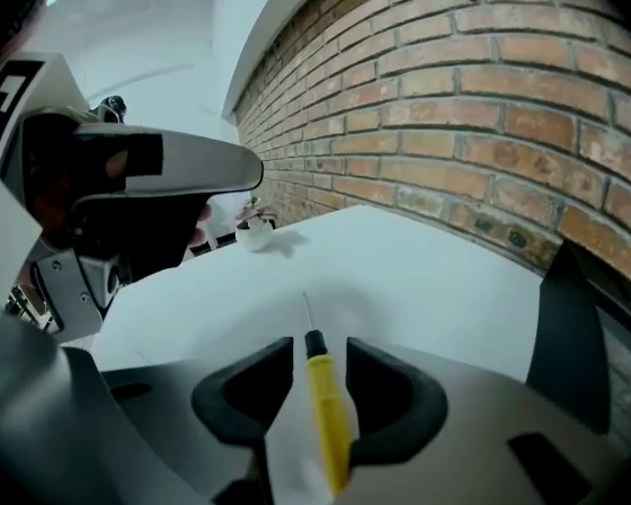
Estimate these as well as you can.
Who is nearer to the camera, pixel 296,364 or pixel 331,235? pixel 296,364
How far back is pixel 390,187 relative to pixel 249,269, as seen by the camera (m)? 0.123
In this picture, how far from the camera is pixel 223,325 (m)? 0.152
